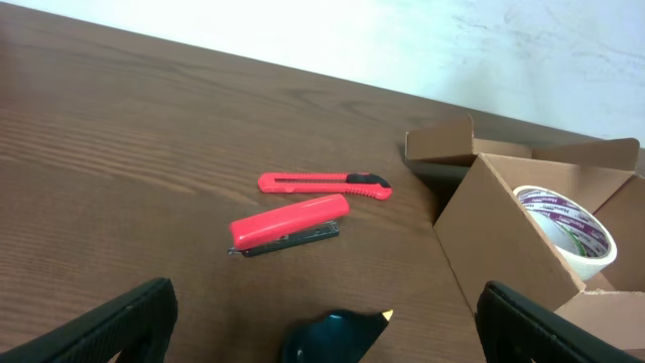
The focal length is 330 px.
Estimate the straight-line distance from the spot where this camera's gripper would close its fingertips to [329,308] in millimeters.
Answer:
173

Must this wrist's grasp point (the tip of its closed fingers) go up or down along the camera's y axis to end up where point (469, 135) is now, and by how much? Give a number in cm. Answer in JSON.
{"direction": "up", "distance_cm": 7.7}

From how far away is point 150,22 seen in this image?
0.55 m

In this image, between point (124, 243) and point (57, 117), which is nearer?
point (124, 243)

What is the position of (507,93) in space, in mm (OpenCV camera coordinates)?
(339, -166, 604)

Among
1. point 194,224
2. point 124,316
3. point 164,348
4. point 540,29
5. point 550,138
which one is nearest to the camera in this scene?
point 124,316

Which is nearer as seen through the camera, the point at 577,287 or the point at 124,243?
the point at 577,287

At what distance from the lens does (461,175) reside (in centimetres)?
44.1

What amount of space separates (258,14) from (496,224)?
48.1 centimetres

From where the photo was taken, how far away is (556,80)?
58.4cm

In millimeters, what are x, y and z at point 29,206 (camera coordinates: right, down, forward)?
(-242, 20, 265)

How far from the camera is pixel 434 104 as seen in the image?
1.975 ft

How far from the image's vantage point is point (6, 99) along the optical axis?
356 mm

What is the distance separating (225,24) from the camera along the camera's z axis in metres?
0.55

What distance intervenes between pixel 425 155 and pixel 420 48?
281mm

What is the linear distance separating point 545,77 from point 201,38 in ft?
2.02

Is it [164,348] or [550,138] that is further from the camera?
[550,138]

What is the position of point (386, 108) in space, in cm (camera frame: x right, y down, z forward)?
(10.2, -12.3, 54.6)

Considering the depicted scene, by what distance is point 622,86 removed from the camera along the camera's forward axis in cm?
58.6

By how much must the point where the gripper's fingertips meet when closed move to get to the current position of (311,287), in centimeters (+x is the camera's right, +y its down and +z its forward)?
(-1.0, 5.2, 17.0)

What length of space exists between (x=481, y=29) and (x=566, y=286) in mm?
475

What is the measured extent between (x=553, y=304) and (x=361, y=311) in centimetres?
13.1

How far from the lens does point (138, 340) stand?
0.08 m

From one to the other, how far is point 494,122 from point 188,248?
564mm

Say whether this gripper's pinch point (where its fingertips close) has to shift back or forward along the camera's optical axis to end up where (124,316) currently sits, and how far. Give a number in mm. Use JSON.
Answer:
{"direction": "back", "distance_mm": 21}

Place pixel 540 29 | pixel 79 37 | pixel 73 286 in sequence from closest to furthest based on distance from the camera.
pixel 73 286 → pixel 79 37 → pixel 540 29

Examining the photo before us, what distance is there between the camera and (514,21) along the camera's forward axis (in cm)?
52.7
